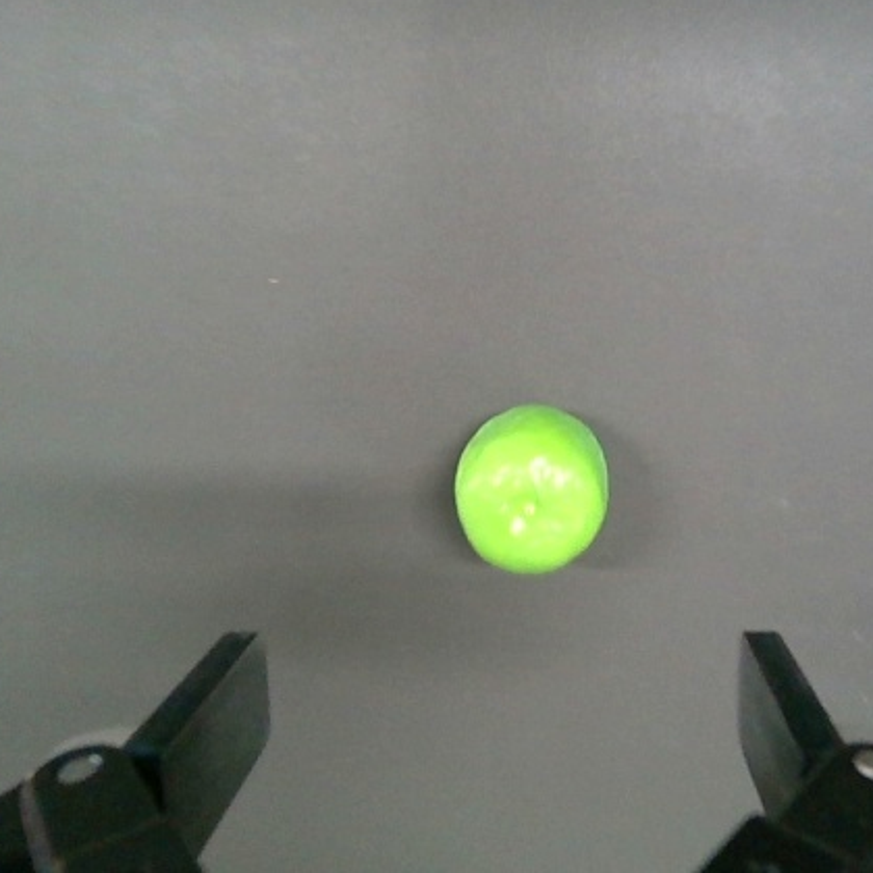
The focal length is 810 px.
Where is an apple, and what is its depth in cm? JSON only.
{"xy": [535, 489], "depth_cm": 36.7}
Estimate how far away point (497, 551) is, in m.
0.38
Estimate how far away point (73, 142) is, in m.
0.41
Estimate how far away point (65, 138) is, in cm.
40.6
